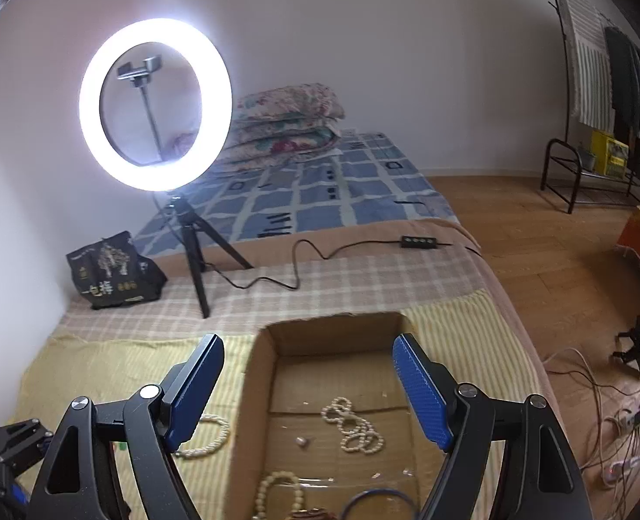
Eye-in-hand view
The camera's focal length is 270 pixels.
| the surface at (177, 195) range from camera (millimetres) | 366 |
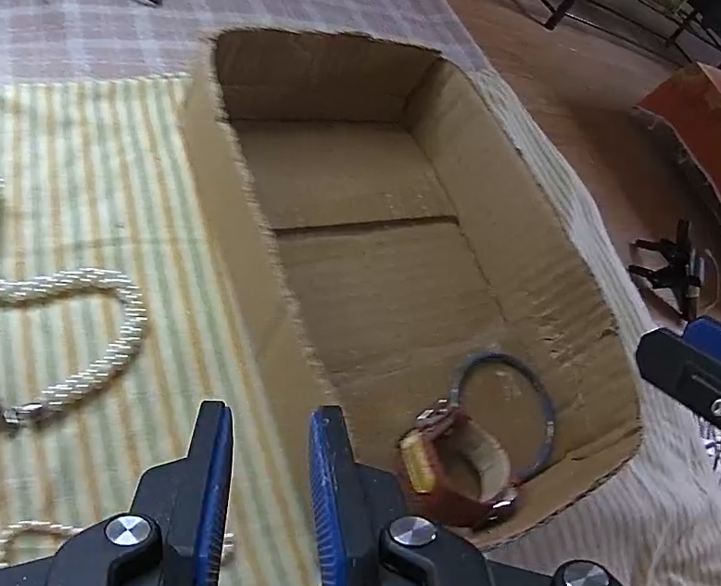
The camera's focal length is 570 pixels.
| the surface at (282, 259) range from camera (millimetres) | 281 |
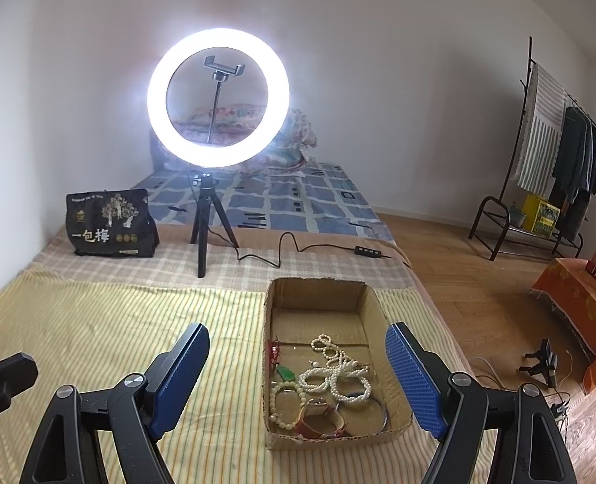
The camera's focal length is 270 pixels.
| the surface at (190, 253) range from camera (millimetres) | 574 |
